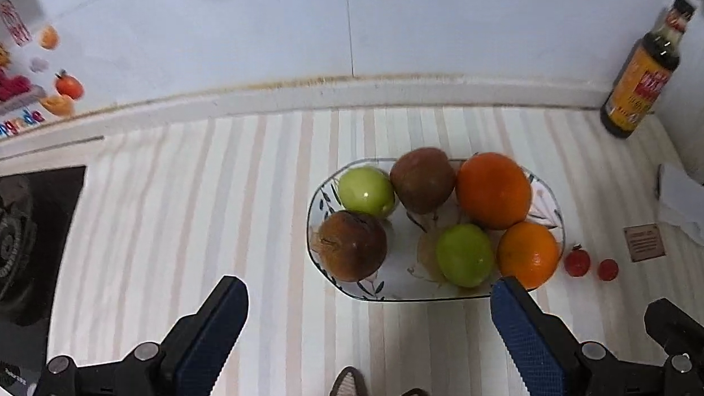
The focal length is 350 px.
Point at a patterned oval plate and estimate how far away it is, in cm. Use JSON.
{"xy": [410, 274], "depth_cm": 33.5}
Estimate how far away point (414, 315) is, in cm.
32.1
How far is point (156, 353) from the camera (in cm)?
6.6
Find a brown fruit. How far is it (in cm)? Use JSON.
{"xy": [422, 178], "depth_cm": 32.5}
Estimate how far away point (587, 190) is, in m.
0.387
